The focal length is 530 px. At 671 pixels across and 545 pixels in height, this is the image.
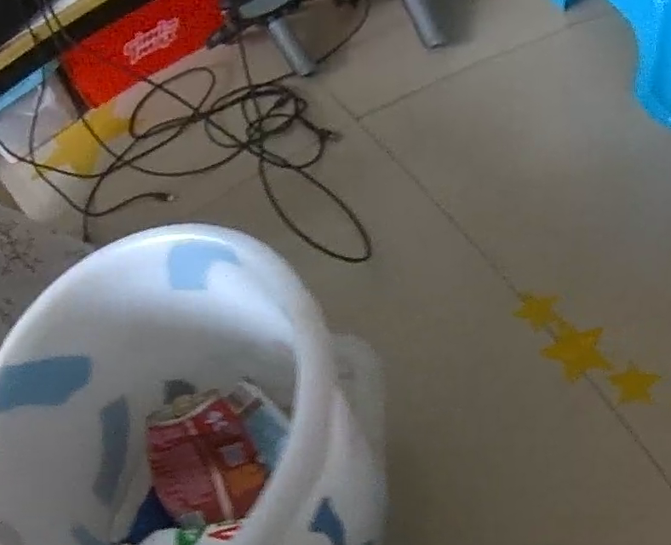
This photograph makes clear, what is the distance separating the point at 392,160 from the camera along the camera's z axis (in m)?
0.67

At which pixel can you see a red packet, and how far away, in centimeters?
(202, 460), 32.7 centimeters

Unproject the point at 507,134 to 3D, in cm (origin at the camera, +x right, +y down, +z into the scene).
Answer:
(19.8, -16.9, 66.1)

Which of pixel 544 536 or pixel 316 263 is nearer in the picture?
pixel 544 536

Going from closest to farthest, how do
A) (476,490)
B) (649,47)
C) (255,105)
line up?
(476,490) < (649,47) < (255,105)

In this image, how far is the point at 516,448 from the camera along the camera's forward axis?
46.2cm

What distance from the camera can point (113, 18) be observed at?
31.69 inches

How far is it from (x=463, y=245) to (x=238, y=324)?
32.7 centimetres

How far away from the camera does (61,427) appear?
296mm

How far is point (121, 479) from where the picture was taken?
0.33 meters

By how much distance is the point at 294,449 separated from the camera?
203mm

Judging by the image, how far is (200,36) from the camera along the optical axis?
2.899 ft

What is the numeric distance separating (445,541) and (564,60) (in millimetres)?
623

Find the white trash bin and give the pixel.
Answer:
[347, 501]

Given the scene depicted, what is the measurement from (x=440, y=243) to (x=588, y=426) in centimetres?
23.6

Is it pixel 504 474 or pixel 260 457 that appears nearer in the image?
pixel 260 457

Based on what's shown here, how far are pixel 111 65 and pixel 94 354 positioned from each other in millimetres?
695

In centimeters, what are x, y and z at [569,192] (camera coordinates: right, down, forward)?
(24.8, -9.5, 59.6)

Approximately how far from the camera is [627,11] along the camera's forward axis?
602mm
